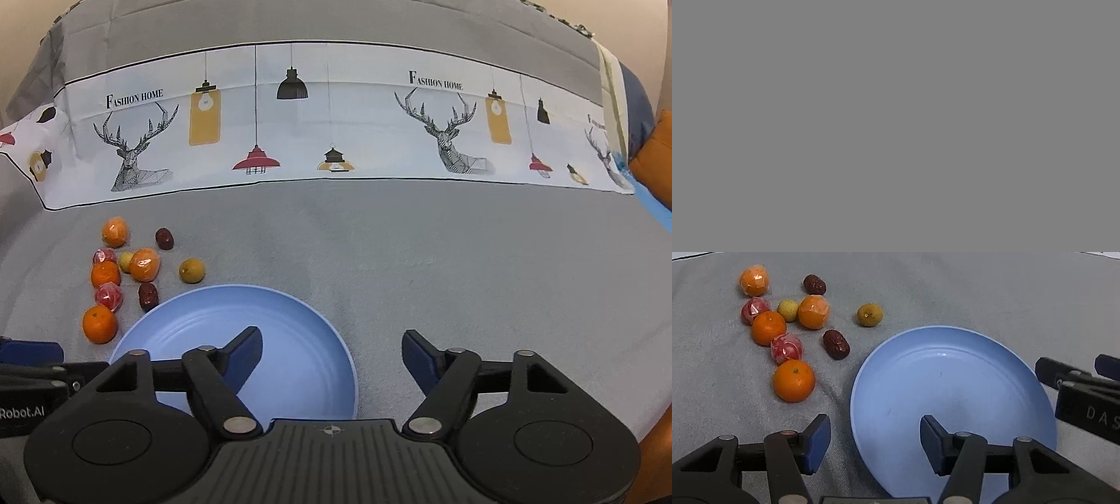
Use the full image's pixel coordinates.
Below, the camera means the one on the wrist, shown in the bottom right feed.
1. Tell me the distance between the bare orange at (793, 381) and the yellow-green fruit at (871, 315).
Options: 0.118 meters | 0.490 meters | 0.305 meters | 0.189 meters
0.118 meters
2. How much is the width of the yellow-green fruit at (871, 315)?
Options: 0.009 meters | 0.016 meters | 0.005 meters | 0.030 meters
0.030 meters
